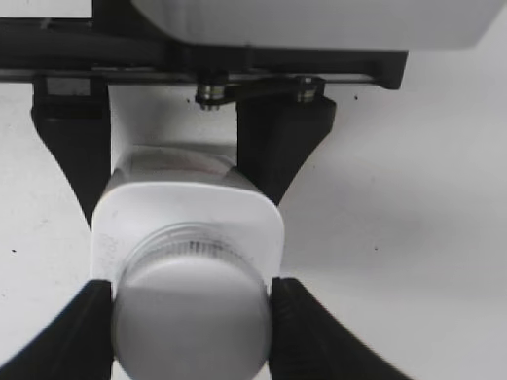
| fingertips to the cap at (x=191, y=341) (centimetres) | 0.9 |
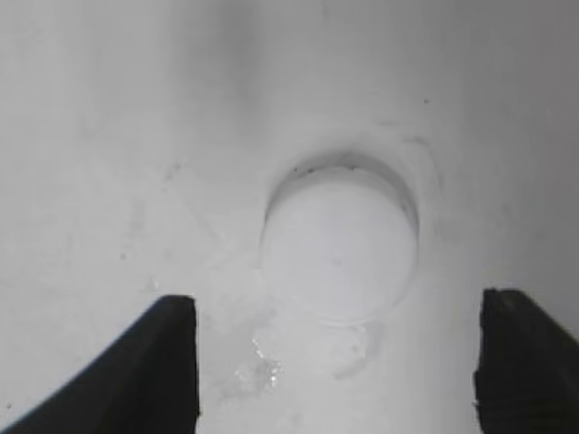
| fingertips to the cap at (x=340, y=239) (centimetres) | 4.7 |
